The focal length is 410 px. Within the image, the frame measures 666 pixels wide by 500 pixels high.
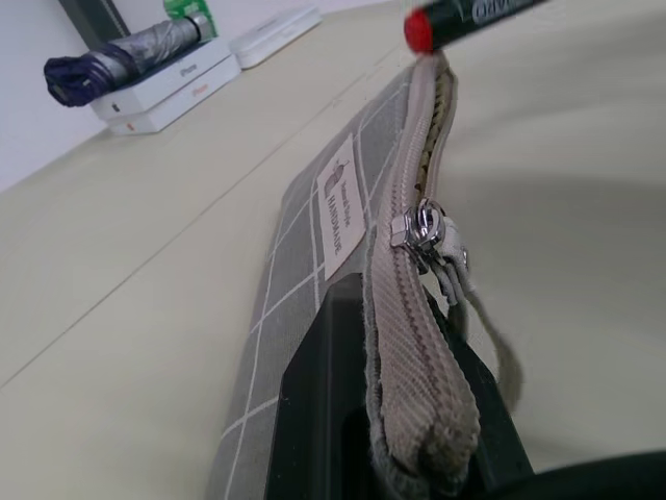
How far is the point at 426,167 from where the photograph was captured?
0.328 ft

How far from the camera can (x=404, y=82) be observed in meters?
0.14

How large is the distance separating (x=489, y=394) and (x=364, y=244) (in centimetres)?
5.8

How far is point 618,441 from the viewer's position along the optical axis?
10.2cm

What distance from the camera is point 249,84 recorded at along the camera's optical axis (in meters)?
0.51

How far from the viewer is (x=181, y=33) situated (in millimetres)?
531

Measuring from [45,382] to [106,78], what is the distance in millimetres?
386

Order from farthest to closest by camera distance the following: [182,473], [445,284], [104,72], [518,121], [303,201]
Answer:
1. [104,72]
2. [518,121]
3. [303,201]
4. [182,473]
5. [445,284]

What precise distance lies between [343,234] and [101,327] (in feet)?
0.54

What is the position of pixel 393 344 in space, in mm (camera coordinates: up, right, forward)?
(-15, 10, 64)

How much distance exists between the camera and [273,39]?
0.59 m

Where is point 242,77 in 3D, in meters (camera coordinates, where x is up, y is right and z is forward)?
(0.233, -0.120, 0.547)

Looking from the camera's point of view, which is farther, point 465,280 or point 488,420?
point 465,280

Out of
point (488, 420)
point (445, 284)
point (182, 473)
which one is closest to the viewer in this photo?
point (488, 420)

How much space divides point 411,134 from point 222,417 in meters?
0.12

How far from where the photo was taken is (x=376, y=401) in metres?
0.06

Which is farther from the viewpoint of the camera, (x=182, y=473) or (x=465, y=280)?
(x=182, y=473)

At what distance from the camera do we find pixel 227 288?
0.21 metres

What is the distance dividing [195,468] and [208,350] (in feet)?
0.17

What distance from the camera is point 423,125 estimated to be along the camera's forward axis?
0.11 m

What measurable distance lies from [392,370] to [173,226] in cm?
25.8

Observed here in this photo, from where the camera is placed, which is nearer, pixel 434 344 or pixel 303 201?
pixel 434 344

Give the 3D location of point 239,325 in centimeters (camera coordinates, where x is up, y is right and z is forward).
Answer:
(-3.4, -4.2, 18.6)
